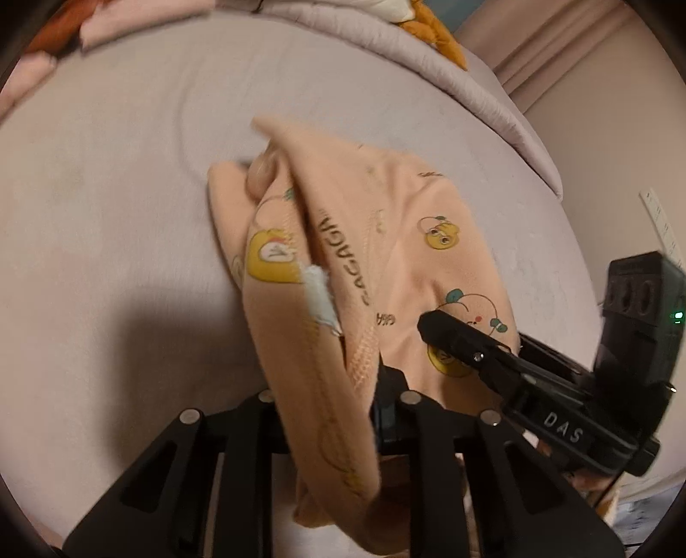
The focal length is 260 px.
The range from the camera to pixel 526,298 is 27.2 cm.
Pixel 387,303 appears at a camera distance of 14.6 cm.
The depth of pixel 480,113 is 51.2 cm.
